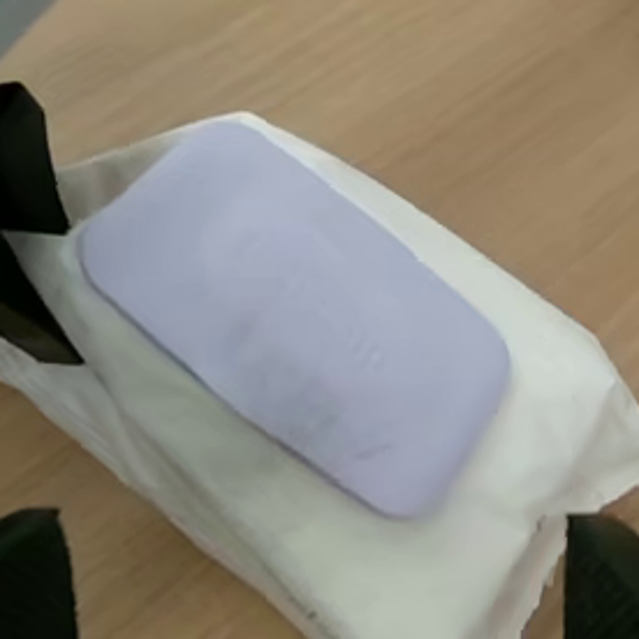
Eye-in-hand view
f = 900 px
How far into the scene is the lid, counting from the camera, in centimeters?
23.7cm.
Please, the length of the lid, in centimeters?
11.4cm.
What distance separates the pack located at column 371, row 552 from the lid located at column 295, row 318, in centimeters?
6.4cm.
depth from camera for the pack
In centimeters, please.
23.1cm.
